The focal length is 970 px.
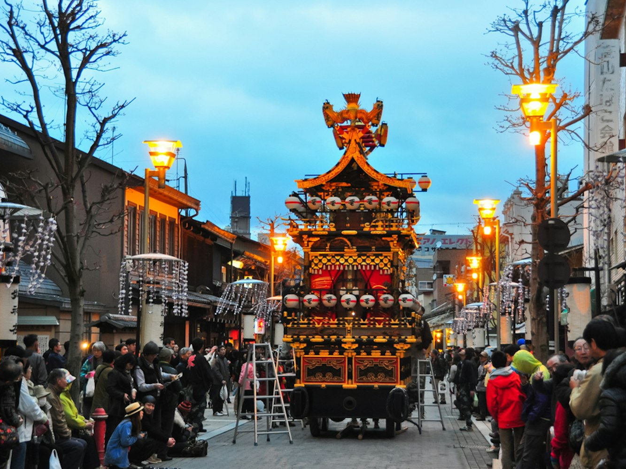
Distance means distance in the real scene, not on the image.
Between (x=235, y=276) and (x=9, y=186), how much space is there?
1203 inches

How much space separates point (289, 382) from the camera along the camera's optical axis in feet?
92.6

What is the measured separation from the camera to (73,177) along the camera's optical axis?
20.3m

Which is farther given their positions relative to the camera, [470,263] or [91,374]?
[470,263]

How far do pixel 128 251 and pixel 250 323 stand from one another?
14275mm

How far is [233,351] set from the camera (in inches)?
1313

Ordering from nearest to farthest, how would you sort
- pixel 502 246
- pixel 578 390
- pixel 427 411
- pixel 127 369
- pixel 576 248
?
pixel 578 390 → pixel 127 369 → pixel 427 411 → pixel 576 248 → pixel 502 246

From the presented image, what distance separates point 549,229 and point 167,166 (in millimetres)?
9975

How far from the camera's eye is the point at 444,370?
4731cm

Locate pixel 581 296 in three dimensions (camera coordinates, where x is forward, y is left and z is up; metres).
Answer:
(20.03, -5.53, -1.28)

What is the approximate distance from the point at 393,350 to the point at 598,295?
6.40 meters

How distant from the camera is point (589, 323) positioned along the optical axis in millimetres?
8482

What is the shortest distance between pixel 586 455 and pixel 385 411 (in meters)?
13.8

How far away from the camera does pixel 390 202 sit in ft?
75.2

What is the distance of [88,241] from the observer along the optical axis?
3624 cm

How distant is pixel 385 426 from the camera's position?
25001mm

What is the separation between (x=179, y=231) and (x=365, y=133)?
24.8 metres

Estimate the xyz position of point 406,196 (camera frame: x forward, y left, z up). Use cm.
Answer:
(2371, -229, 92)

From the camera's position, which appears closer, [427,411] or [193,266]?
[427,411]

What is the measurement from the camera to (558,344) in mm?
18509

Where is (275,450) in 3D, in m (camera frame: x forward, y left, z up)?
(19.54, 0.75, -4.35)

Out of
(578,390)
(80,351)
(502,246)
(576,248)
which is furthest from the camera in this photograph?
(502,246)

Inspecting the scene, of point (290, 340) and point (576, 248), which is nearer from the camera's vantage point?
point (290, 340)
